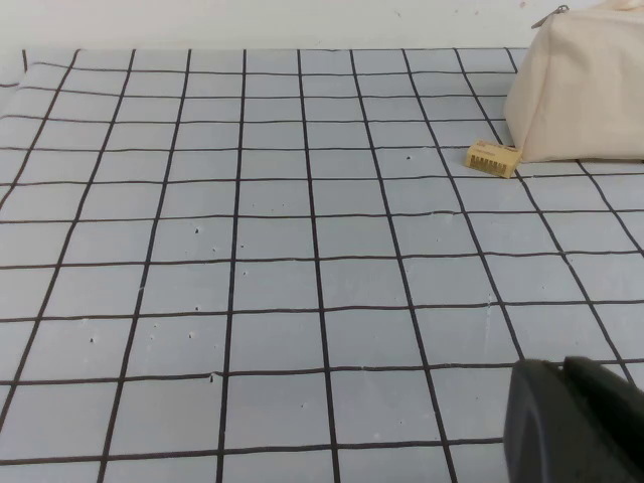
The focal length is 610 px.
For the point at <476, 451> versus the eraser at pixel <493, 160>, closer to the camera is the point at <476, 451>.
For the point at <609, 25> versus the point at <249, 63>, closer to the camera is the point at <609, 25>.
For the point at <406, 432> versus the point at <565, 68>, closer to the camera is the point at <406, 432>.
For the point at <350, 224> versus the point at <46, 92>, closer to the camera is the point at <350, 224>.
